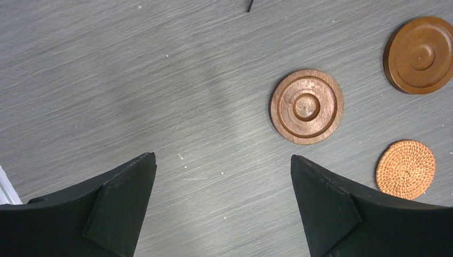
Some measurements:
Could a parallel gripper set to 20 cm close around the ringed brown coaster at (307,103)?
Yep

